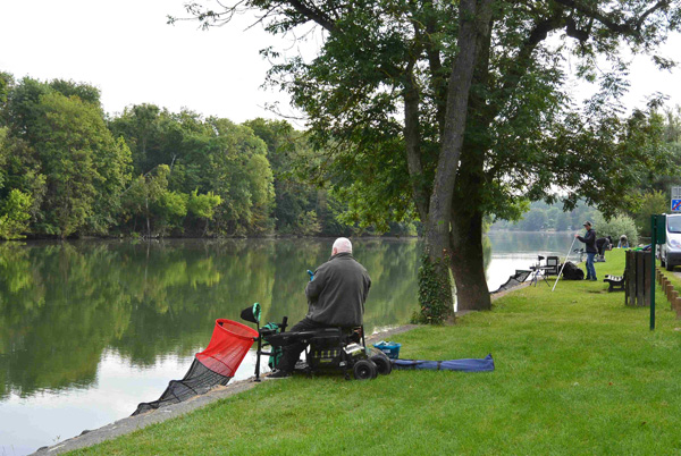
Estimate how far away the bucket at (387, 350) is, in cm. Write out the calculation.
Edge pixels: (373, 345), (399, 351)
Real size ≈ 35.6 cm
Size in pixels = sqrt((399 - 373)^2 + (351 - 345)^2) = 27 px
Focal length ≈ 630 px
Depth = focal length * real size / size in pixels = 630 * 35.6 / 27 = 830.7 cm
